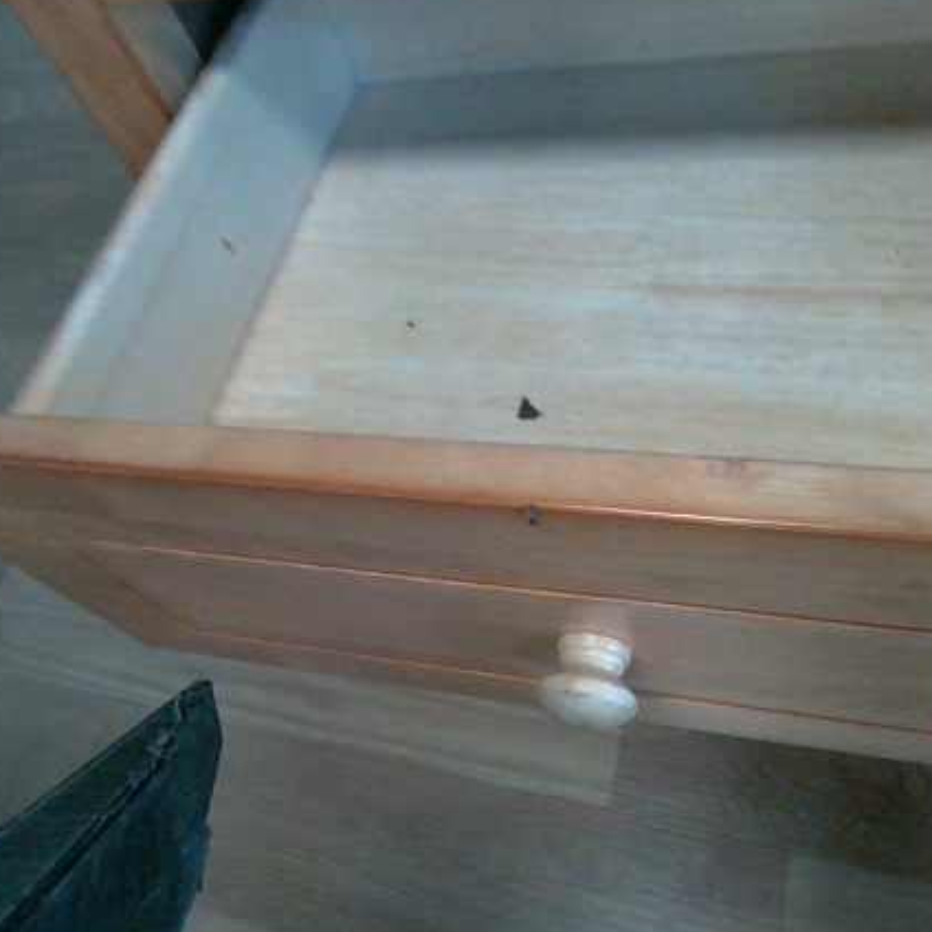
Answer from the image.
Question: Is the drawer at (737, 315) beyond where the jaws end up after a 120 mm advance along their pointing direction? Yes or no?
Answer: Yes

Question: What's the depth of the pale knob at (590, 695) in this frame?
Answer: Approx. 207 mm

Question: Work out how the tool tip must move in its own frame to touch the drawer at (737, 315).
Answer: Right by 77 mm, down by 27 mm and forward by 228 mm

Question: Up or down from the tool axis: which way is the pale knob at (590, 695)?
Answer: Down

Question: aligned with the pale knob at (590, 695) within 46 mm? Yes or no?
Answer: No

